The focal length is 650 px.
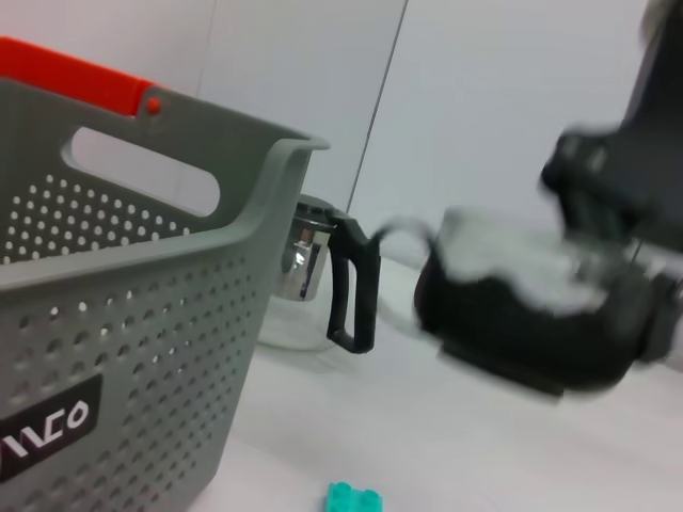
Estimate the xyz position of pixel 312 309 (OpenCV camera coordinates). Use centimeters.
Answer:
(-2.0, 4.3, 57.0)

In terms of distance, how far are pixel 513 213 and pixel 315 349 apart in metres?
0.423

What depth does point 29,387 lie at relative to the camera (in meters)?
0.181

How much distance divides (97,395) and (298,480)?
194 millimetres

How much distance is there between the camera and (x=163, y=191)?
23.40 inches

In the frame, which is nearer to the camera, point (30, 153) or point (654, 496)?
point (30, 153)

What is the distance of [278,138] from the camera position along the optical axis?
0.333 m

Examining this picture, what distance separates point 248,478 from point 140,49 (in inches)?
13.55

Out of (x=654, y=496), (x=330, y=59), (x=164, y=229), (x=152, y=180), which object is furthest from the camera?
(x=330, y=59)

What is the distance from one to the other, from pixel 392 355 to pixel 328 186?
0.364 m

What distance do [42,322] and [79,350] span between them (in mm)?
21

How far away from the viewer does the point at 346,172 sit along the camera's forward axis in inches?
36.03

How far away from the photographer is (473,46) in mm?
839

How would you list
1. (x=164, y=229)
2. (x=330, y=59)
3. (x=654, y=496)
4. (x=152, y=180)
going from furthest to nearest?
1. (x=330, y=59)
2. (x=152, y=180)
3. (x=654, y=496)
4. (x=164, y=229)

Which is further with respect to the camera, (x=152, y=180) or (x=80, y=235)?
(x=152, y=180)

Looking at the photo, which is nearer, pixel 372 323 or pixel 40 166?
pixel 40 166

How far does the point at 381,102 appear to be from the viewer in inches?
35.40

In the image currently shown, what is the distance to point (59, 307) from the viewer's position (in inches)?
7.09

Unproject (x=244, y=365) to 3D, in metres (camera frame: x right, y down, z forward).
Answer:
(-0.044, 0.051, 0.319)

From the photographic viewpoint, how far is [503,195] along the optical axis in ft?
2.827

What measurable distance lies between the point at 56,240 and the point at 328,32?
458mm

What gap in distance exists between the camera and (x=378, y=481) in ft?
1.298

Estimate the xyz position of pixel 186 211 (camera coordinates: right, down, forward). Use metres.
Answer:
(-0.084, -0.028, 0.367)
